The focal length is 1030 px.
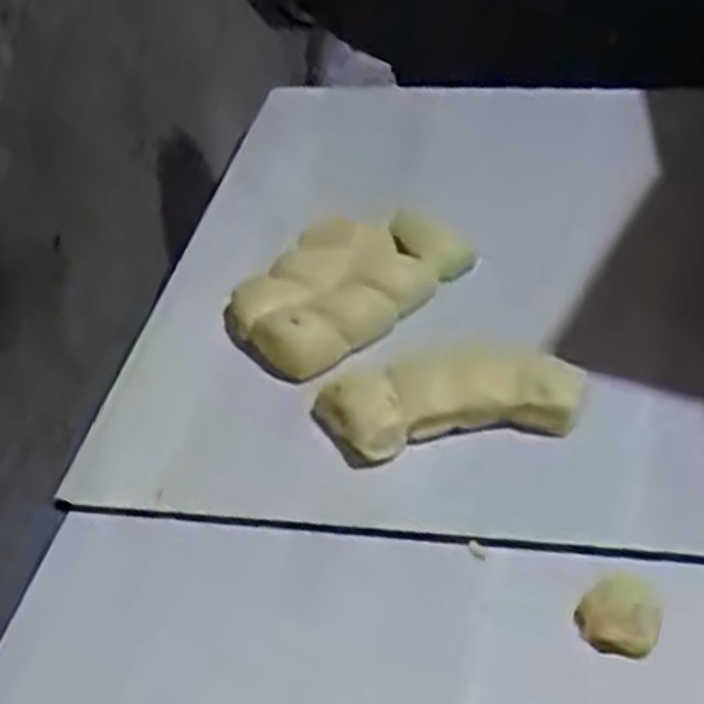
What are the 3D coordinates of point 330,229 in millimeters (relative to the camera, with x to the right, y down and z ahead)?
(-14, -76, 651)

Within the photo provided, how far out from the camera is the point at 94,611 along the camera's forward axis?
24.04 inches

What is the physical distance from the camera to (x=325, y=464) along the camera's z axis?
514mm

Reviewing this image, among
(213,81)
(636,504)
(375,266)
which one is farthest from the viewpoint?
(213,81)

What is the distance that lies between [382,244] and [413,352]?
0.115 metres

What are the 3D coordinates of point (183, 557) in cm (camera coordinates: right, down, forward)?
(-9.8, 11.9, 59.1)

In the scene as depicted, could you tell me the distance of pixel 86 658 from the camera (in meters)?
0.614

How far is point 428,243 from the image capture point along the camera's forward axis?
64.5cm

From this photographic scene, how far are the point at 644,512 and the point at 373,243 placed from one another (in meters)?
0.246

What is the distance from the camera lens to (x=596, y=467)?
1.625 feet

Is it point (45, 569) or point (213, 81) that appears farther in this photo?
point (213, 81)

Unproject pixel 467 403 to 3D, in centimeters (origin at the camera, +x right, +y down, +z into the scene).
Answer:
(5.8, 2.6, 51.7)

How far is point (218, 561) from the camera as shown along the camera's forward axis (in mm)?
585

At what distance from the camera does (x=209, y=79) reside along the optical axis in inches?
27.05

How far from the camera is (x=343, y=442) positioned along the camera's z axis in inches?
20.39

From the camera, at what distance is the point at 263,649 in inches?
23.19

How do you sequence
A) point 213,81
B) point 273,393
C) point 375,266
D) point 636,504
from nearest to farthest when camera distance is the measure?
point 636,504, point 273,393, point 375,266, point 213,81

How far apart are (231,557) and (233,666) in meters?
0.070

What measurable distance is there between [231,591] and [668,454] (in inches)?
10.08

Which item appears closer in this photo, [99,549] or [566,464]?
[566,464]

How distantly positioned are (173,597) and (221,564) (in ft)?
0.137

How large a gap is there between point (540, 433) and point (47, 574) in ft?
1.016

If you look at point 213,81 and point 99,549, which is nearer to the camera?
point 99,549
